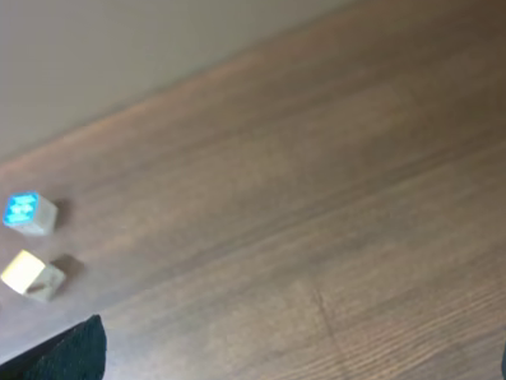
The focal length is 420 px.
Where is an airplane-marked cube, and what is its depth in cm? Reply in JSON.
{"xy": [29, 218], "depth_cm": 39.2}
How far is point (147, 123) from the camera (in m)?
0.463
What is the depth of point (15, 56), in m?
0.402
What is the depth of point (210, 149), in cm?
42.7
